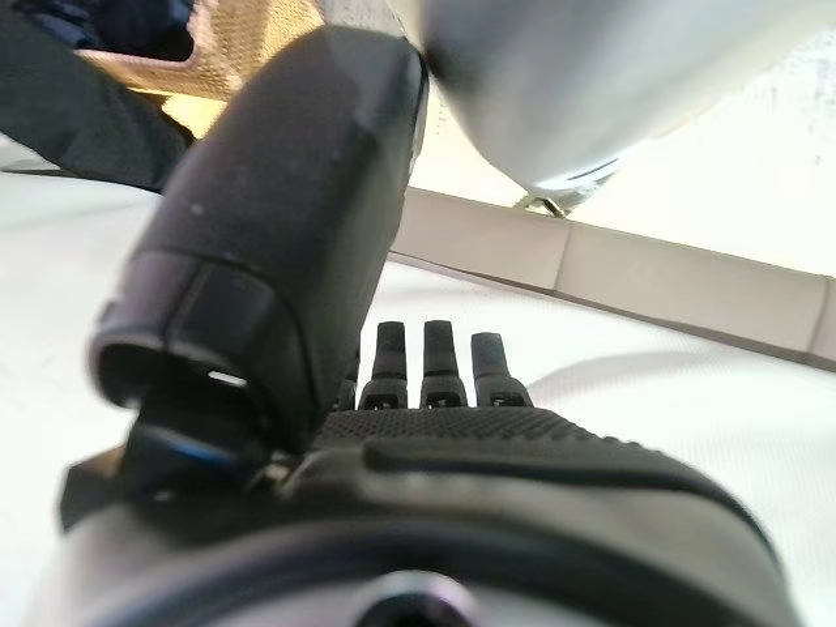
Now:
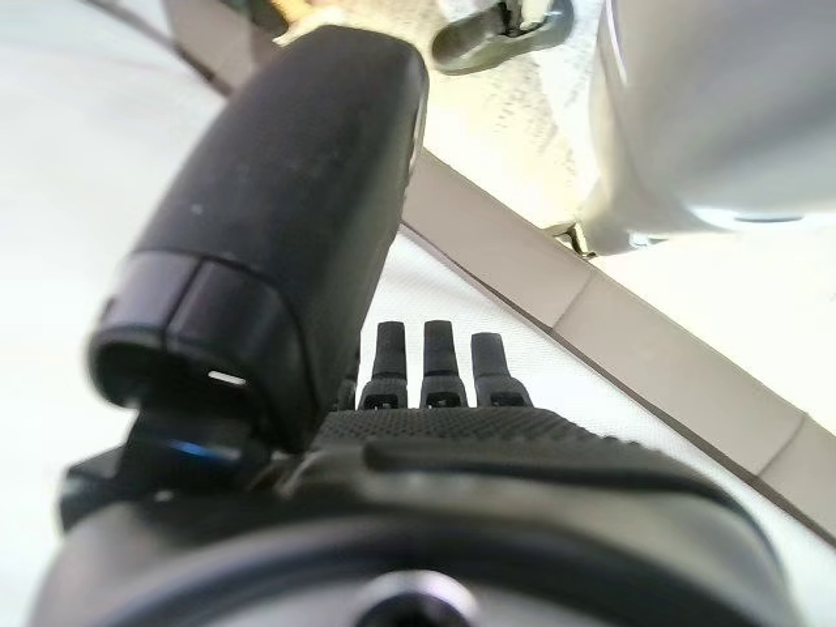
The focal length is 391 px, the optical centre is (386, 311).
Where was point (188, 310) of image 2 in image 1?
on the gripper
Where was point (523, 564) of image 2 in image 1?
on the gripper
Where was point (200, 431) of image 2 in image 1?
on the gripper
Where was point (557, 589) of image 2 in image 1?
on the gripper
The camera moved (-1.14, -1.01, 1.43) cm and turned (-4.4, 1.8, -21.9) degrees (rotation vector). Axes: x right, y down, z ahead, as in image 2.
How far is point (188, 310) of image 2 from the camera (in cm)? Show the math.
Match in image 1: it moves with the camera, so can't triangulate
Depth ~ 5.0 cm
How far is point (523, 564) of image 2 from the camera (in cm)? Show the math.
Match in image 1: it moves with the camera, so can't triangulate
Depth ~ 4.8 cm
